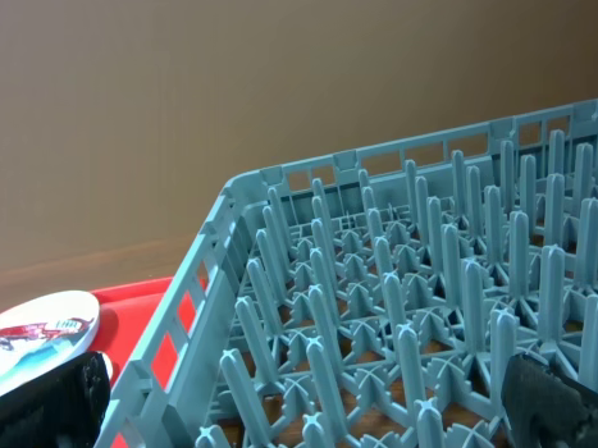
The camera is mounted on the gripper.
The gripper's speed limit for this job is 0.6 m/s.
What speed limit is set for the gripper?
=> 0.6 m/s
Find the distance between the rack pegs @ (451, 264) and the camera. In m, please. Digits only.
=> 0.35
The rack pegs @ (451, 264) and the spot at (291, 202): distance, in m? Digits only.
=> 0.25
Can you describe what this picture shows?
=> A blue-grey dish rack with rows of upright pegs stands on a wooden surface, with a red item and a white round object at the left and dark gripper tips at the lower edges.
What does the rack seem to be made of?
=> Molded plastic
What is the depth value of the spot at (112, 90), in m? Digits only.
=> 0.58
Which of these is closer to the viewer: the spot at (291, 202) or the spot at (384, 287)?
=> spot at (384, 287)
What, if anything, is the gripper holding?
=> The gripper does not appear to be holding anything.
